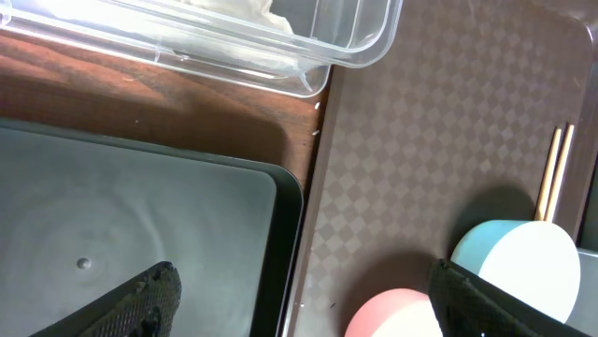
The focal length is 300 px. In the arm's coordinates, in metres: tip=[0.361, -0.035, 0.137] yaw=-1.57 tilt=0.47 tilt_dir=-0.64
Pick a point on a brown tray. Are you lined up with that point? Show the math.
Brown tray: at (402, 159)
Going straight down, the gripper lands at: (245, 198)
Offset right in the picture ≈ 0.136 m
Offset up in the picture ≈ 0.029 m
Picture right, in the arm's axes = (cos(yaw), sin(yaw)) = (cos(-1.57), sin(-1.57)) = (0.001, -1.000)
Picture up, in the arm's axes = (-sin(yaw), cos(yaw)) = (1.000, 0.001)
Move = offset right × picture right + offset up × picture up = 0.136 × (0.001, -1.000) + 0.029 × (1.000, 0.001) = (0.029, -0.136) m
Goal = tip + move = (0.361, -0.035) + (0.029, -0.136) = (0.390, -0.171) m
Distance to move = √(0.029² + (-0.136)²) = 0.139 m
Lined up (within 0.02 m)? 0.139 ≥ 0.02, so no
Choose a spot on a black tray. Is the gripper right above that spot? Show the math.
Black tray: at (112, 215)
Going straight down, the gripper lands at: (245, 198)
Offset right in the picture ≈ -0.091 m
Offset up in the picture ≈ -0.009 m
Picture right, in the arm's axes = (cos(yaw), sin(yaw)) = (cos(-1.57), sin(-1.57)) = (0.001, -1.000)
Picture up, in the arm's axes = (-sin(yaw), cos(yaw)) = (1.000, 0.001)
Move = offset right × picture right + offset up × picture up = -0.091 × (0.001, -1.000) + (-0.009) × (1.000, 0.001) = (-0.009, 0.091) m
Goal = tip + move = (0.361, -0.035) + (-0.009, 0.091) = (0.352, 0.056) m
Distance to move = √((-0.009)² + 0.091²) = 0.091 m
Lined up (within 0.02 m)? 0.091 ≥ 0.02, so no
